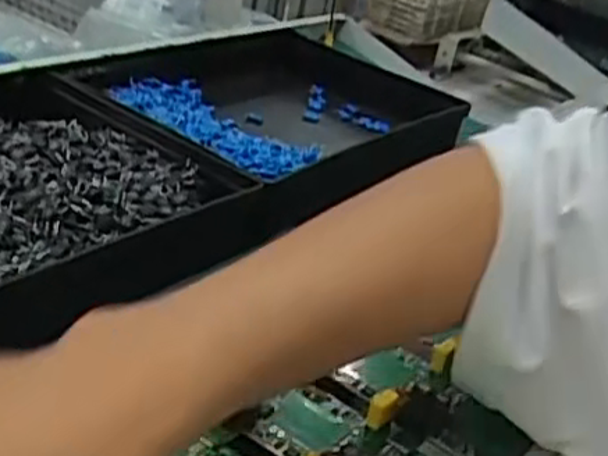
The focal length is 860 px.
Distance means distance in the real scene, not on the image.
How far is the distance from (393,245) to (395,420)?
0.268 feet

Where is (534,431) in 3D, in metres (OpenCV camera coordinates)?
(0.090, 0.079, 0.331)

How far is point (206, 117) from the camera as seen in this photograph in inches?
20.75

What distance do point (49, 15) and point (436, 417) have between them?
0.844 m

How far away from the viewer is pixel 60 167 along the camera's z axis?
41.1cm

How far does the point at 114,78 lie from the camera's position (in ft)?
1.728

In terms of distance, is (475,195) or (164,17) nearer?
(475,195)

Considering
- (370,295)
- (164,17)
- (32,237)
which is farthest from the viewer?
(164,17)

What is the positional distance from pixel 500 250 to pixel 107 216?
6.86 inches

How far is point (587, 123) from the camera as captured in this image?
32.5 cm

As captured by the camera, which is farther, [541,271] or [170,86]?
[170,86]

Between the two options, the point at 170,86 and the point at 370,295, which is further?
the point at 170,86

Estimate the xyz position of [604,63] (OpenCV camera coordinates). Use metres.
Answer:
(0.333, -0.183, 0.941)

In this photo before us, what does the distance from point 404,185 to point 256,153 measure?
0.152 metres

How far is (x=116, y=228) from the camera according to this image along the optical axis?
375 millimetres

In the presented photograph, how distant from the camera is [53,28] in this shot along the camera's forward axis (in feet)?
3.376

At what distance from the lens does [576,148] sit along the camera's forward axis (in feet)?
1.018

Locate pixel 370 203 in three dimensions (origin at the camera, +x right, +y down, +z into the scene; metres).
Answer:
(0.024, -0.009, 0.306)

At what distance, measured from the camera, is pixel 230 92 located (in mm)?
635

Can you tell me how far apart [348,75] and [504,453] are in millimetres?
331

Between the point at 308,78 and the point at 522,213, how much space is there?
1.280 ft

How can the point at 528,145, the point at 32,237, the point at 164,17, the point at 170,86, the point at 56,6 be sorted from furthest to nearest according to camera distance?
the point at 56,6 → the point at 164,17 → the point at 170,86 → the point at 32,237 → the point at 528,145

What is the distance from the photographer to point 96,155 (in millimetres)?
430
